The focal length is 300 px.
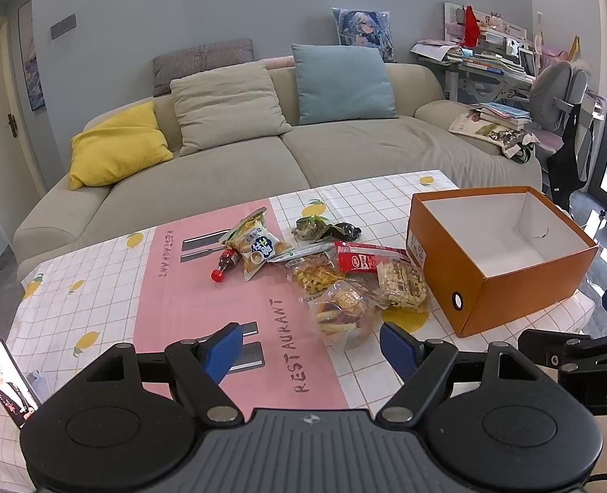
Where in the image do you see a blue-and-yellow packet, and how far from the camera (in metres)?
[258, 244], 0.506 metres

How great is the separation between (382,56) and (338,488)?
1.748 meters

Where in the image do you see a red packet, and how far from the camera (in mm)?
(369, 258), 470 mm

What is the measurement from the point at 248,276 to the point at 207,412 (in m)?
0.457

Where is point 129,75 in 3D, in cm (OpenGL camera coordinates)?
(-90.9, 90.0, -116.6)

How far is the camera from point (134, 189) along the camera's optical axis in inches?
35.18

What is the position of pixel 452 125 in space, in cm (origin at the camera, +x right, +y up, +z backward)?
(68.2, 56.8, -116.8)

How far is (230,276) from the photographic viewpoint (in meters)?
0.519

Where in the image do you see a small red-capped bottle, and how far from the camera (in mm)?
(226, 264), 517 mm

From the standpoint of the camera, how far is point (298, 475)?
0.138 ft

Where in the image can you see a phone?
(8, 378)

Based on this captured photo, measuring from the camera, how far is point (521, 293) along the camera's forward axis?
0.330 m

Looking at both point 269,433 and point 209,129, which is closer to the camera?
point 269,433

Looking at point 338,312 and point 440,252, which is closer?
point 338,312

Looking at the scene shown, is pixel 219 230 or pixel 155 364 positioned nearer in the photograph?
pixel 155 364

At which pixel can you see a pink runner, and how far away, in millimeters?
(190, 310), 462 millimeters

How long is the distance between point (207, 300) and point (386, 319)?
0.290m

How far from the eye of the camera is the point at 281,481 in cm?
4.0

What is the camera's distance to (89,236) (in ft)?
2.344

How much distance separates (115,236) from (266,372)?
60.4 centimetres

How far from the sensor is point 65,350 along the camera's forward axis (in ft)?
1.287

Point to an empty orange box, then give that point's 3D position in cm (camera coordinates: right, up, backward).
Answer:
[521,286], at (29.1, -5.1, -31.8)

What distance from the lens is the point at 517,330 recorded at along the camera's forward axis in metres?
0.356
